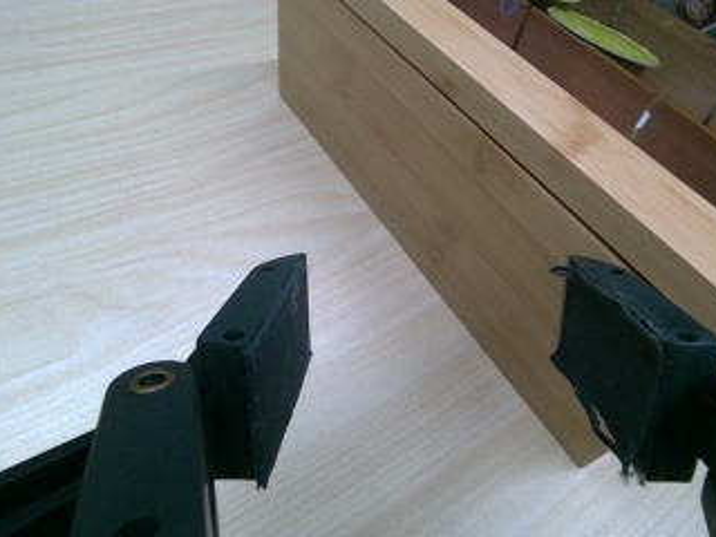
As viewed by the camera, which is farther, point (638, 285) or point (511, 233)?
point (511, 233)

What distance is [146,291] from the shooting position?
0.183m

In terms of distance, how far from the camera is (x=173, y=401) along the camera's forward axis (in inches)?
2.56

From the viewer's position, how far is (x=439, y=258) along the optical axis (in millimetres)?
186

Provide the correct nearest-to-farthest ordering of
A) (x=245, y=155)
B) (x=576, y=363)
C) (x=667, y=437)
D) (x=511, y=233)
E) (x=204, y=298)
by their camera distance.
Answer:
1. (x=667, y=437)
2. (x=576, y=363)
3. (x=511, y=233)
4. (x=204, y=298)
5. (x=245, y=155)

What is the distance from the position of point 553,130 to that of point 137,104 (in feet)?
0.685

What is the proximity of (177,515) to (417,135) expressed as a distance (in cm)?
14.7

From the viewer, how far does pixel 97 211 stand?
0.669ft

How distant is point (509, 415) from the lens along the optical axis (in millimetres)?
167

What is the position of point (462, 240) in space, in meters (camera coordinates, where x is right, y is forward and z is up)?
(0.037, 0.170, 0.010)

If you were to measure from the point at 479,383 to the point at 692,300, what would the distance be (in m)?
0.084

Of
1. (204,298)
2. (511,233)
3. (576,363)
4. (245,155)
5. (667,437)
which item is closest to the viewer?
(667,437)

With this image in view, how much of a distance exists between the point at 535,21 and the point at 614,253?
132 millimetres

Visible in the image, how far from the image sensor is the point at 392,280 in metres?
0.198

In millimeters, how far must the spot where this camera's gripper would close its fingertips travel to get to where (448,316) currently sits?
81

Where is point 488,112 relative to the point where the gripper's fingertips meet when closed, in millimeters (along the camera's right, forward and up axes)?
(19, 26, 51)

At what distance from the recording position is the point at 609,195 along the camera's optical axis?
11.2 centimetres

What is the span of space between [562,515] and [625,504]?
0.023m

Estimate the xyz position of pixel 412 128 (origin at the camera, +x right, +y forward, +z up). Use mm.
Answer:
(20, 171, 50)

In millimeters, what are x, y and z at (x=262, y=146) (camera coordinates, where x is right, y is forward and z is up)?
(-46, 240, 59)

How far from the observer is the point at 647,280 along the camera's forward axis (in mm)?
111

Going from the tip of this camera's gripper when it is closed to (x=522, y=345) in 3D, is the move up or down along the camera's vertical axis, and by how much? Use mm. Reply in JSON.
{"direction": "down", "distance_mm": 20}

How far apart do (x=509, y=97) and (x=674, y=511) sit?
144 millimetres

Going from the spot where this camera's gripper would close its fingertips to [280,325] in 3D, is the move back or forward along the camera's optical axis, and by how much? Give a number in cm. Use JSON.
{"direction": "back", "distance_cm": 2.8}

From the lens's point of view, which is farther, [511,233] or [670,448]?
[511,233]

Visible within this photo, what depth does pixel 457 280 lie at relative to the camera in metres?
0.180

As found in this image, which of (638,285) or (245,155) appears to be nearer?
(638,285)
